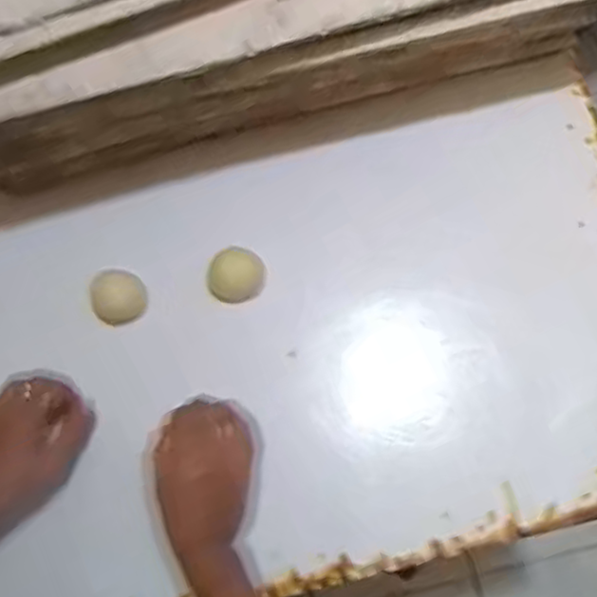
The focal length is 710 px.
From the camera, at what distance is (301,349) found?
0.640m

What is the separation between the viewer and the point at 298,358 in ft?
2.085

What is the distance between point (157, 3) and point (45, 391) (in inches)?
12.42

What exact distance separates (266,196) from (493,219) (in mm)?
208

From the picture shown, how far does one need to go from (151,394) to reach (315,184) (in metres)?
0.242

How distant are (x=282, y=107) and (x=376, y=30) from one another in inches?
5.44

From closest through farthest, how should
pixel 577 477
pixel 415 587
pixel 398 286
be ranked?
pixel 577 477, pixel 398 286, pixel 415 587

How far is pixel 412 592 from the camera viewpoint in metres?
1.287

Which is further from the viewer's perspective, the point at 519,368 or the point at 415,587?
the point at 415,587

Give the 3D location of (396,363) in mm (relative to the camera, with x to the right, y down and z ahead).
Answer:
(88, 58, 633)

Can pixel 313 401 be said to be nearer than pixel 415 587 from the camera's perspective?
Yes

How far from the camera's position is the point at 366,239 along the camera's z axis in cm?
64.8

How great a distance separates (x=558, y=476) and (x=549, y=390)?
0.073 meters

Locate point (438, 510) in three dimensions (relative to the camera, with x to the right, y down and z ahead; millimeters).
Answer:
(116, 176, 587)

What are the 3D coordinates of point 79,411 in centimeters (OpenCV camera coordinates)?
(-17.9, 9.2, 57.9)

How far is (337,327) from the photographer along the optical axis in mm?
644

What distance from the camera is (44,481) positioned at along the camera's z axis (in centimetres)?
56.8

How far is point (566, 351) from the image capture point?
2.042ft

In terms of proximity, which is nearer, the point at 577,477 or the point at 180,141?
the point at 577,477

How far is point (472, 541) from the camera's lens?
576mm

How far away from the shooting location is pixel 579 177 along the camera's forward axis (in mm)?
652

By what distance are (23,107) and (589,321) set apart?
0.501 meters

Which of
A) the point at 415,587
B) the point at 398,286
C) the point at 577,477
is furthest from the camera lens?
the point at 415,587
